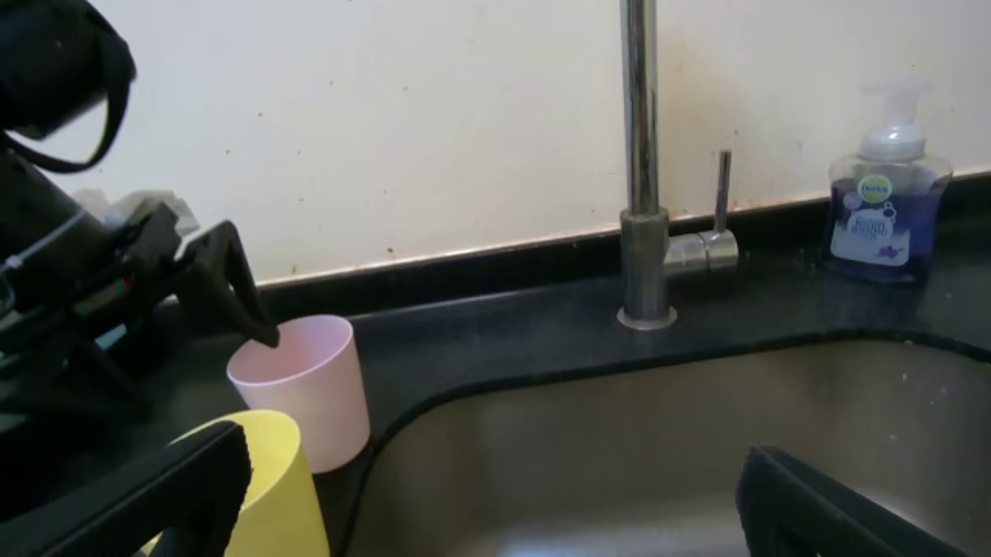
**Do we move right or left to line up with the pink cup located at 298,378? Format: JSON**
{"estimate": "left"}

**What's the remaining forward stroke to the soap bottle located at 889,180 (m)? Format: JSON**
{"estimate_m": 0.322}

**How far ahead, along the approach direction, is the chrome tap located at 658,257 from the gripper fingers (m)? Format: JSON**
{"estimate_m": 0.288}

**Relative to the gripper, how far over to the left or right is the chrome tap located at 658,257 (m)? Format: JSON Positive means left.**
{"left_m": -0.123}

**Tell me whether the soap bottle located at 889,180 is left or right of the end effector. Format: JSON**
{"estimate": "right"}

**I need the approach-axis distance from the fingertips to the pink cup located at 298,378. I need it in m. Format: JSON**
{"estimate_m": 0.160}

